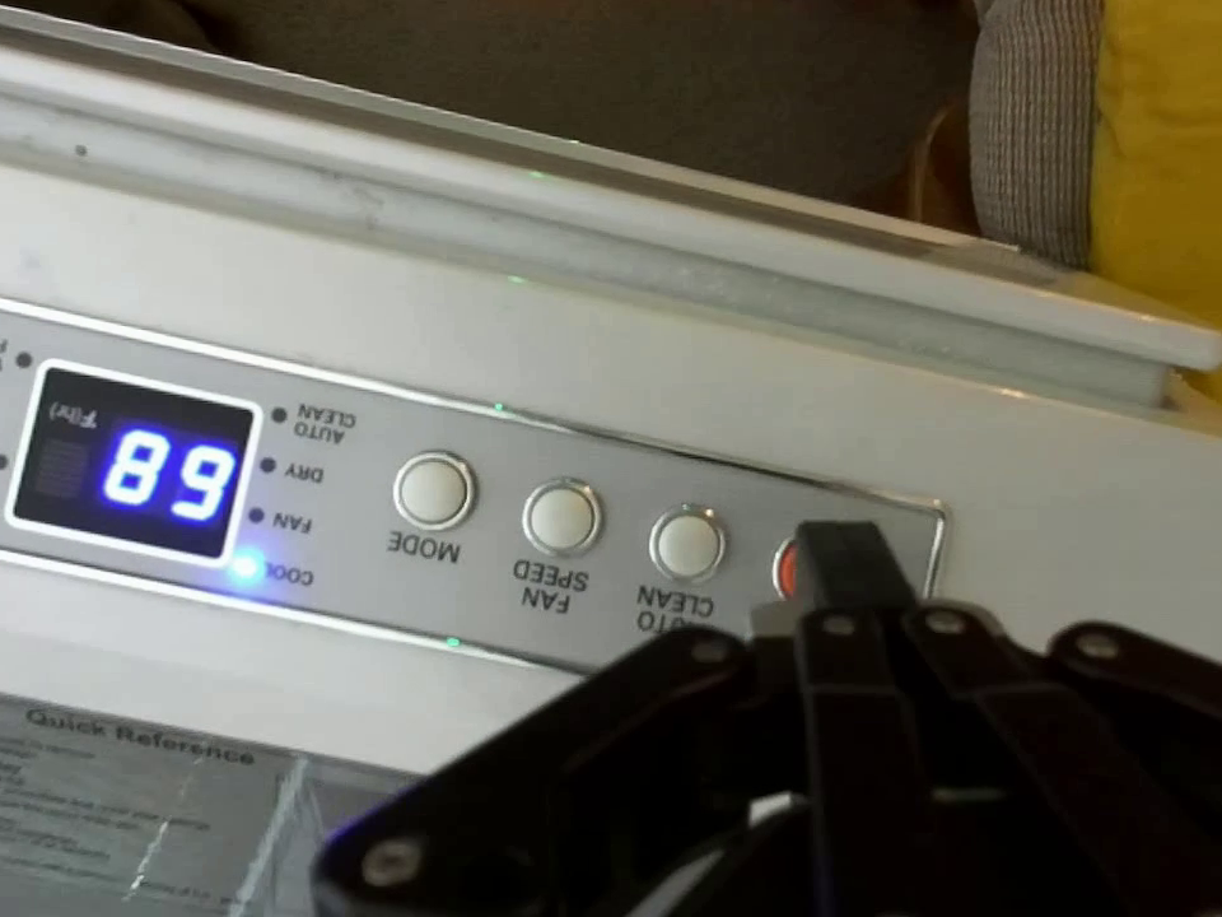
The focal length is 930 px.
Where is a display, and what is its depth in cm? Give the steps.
Position in the image: (136, 447)
Edges: (23, 440), (244, 488)
Span in the image = sqrt((244 - 23)^2 + (488 - 440)^2) = 226 px
True span: about 4.3 cm
Distance = focal length * true span / span in the image = 930 * 4.3 / 226 = 17.7 cm
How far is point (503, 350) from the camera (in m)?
0.19
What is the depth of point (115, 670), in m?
0.18
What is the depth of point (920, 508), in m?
0.19
